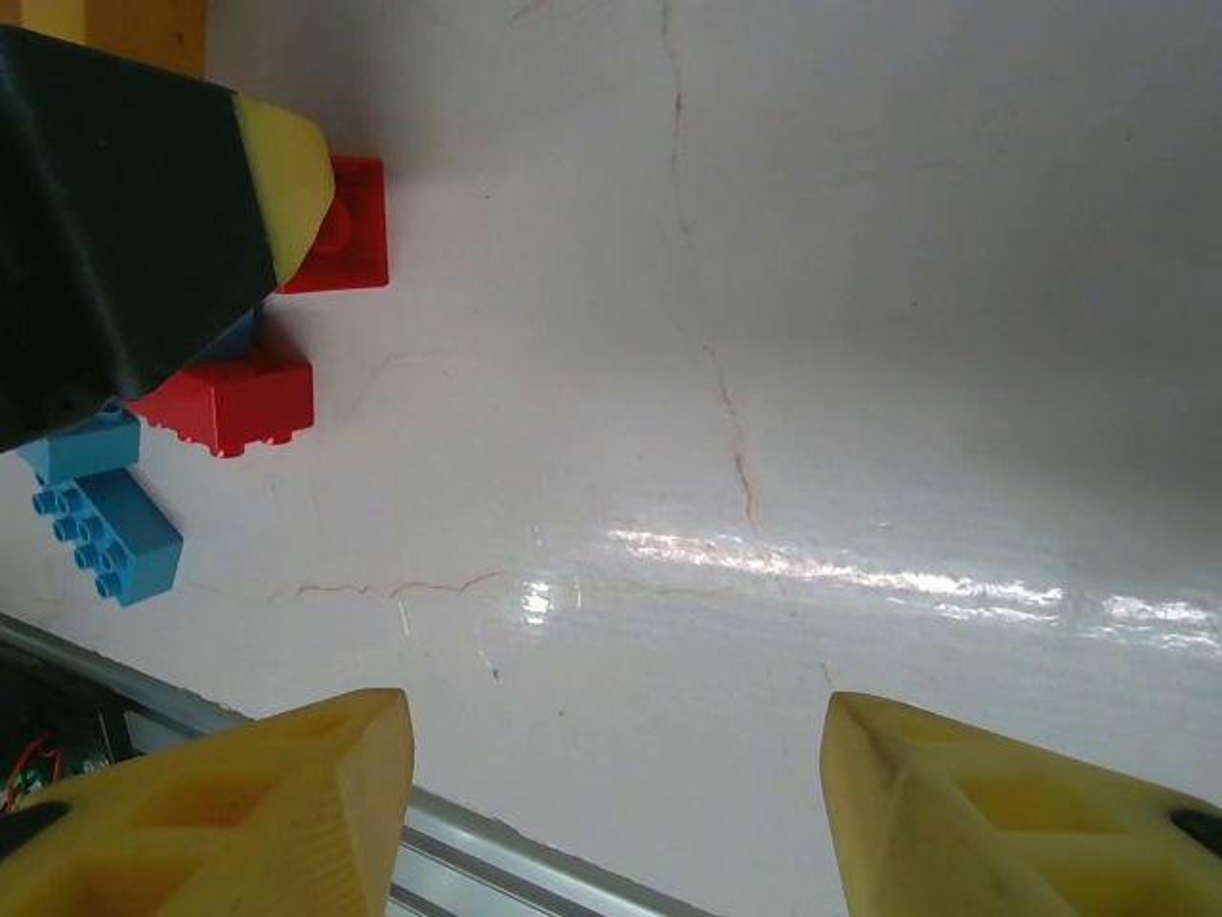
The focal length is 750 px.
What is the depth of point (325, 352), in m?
0.218
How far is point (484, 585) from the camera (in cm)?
20.7
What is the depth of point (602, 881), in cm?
21.1
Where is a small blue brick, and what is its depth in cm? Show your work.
Pixel: (107, 516)
Edge pixels: (76, 482), (161, 593)
Span in pixels = √((161 - 76)² + (593 - 482)²) = 140 px
Physical span ≈ 5.3 cm
Depth = focal length × physical span / span in pixels = 750 × 5.3 / 140 = 28.4 cm
